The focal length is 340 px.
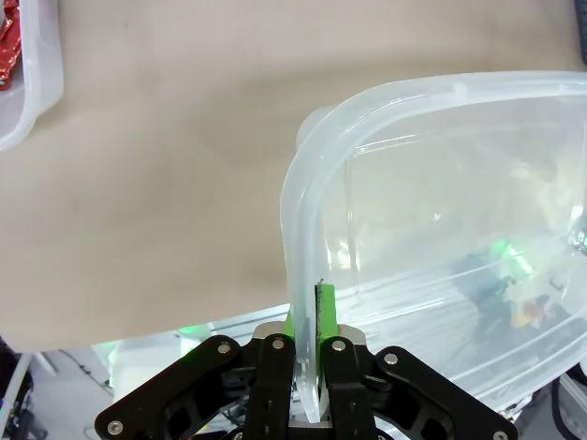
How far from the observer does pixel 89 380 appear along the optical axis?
149.0cm

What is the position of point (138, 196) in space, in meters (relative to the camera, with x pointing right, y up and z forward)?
(-0.153, 0.024, 0.311)

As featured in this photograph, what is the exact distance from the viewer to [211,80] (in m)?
0.282

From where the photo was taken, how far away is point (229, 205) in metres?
0.336

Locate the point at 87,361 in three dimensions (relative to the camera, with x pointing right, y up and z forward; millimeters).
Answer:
(-1074, -737, 1434)

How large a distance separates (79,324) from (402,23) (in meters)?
0.508

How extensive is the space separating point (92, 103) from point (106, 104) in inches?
0.58

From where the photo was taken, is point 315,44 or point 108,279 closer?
point 315,44

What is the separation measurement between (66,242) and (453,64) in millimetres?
468

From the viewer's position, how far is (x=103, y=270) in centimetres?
33.4

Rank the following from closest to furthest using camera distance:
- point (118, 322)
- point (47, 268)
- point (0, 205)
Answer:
point (0, 205) → point (47, 268) → point (118, 322)

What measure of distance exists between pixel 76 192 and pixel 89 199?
0.016 meters

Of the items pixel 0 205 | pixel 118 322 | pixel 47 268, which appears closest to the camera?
pixel 0 205

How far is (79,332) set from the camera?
14.19 inches

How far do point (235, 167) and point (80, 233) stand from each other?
183 mm

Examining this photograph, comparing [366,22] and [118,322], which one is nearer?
[366,22]

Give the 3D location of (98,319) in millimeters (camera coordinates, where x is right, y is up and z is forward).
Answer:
(-240, -122, 359)

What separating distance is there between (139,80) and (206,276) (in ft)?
0.713

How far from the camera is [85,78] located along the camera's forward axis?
0.252 meters

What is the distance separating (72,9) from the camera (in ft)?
0.721

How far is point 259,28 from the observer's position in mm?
271

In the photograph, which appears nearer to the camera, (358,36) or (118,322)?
(358,36)

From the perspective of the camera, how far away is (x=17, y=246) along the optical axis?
0.297 metres
